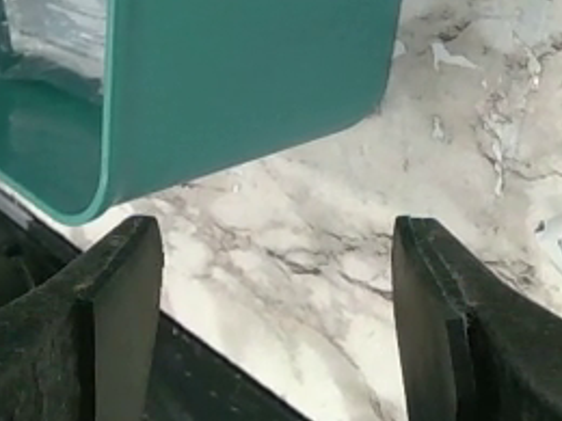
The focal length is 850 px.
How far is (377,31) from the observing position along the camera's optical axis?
0.917 ft

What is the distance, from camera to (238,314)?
1.287 ft

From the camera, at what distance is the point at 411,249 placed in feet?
0.413

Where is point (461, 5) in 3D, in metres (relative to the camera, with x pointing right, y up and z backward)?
(0.059, 0.067, -0.271)

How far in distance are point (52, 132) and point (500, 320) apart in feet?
0.667

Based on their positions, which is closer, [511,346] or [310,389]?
[511,346]

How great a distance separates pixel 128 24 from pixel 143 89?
0.018 metres

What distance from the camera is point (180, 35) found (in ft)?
0.688

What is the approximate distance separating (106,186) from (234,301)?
0.186m

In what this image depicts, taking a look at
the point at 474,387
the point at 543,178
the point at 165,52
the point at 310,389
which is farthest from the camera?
the point at 310,389

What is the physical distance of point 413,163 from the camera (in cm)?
30.1

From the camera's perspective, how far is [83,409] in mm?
99

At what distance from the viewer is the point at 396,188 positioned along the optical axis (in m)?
0.310

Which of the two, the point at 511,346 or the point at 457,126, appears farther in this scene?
the point at 457,126

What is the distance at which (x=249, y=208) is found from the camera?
14.53 inches

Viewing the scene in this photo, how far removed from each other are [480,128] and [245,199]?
0.404 feet

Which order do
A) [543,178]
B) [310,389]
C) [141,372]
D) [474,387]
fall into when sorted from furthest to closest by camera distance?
[310,389], [543,178], [141,372], [474,387]

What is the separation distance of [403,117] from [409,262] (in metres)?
0.178

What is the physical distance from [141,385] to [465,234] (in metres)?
0.183

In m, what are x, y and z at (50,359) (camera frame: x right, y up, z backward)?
(-0.023, -0.015, -0.089)

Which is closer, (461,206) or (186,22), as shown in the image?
(186,22)

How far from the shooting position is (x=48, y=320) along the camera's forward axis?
0.098 metres

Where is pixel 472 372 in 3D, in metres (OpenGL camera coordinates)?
(0.019, -0.016, -0.087)
